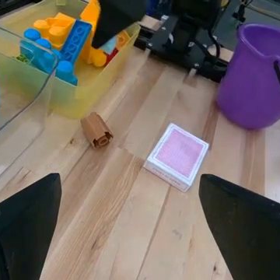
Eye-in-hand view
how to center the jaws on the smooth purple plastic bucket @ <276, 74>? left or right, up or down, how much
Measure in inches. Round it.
Right: 9 inches, then up: 1 inch
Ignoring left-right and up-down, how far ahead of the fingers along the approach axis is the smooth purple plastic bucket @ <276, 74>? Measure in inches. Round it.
Approx. 10 inches
